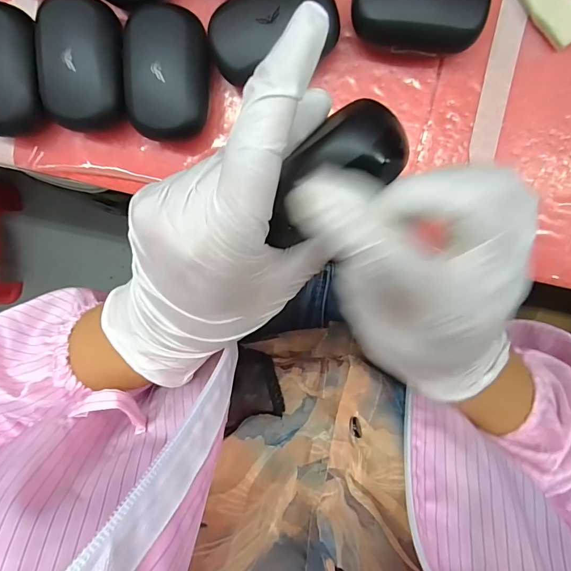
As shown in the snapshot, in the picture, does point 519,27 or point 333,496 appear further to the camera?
point 519,27

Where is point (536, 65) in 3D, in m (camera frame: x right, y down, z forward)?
(0.175, -0.154, 0.248)

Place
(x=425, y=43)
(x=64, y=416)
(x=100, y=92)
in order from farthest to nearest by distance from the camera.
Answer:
(x=100, y=92), (x=425, y=43), (x=64, y=416)

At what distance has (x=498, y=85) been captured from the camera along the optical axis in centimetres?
25.5

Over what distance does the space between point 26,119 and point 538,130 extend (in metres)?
0.37

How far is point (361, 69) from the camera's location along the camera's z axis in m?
0.27

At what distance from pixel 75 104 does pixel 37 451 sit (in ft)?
0.71

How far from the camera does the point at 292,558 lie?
0.546 feet

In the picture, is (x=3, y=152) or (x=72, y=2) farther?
(x=3, y=152)

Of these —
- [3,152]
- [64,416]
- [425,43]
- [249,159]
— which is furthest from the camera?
[3,152]

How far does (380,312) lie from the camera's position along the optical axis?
0.16 m

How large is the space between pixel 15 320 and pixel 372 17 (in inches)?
11.25

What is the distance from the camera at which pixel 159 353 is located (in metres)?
0.19

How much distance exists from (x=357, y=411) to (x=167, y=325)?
115 millimetres

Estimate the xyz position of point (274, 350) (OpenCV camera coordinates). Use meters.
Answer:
(-0.007, 0.049, 0.296)

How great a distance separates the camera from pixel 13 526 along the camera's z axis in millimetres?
145

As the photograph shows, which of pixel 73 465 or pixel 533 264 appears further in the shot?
pixel 533 264

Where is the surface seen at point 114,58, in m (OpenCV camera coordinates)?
(-0.117, -0.157, 0.262)

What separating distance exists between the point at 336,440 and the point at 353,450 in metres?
0.01

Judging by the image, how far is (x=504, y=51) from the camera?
250mm

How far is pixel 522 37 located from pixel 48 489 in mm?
373

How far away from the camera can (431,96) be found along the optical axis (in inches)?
10.31

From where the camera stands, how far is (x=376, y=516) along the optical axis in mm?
185
